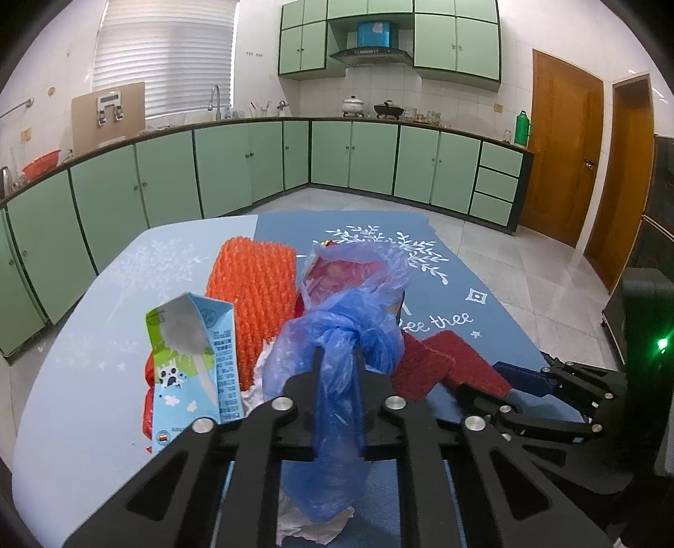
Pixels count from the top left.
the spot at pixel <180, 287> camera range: 0.27 m.
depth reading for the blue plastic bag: 0.11 m.
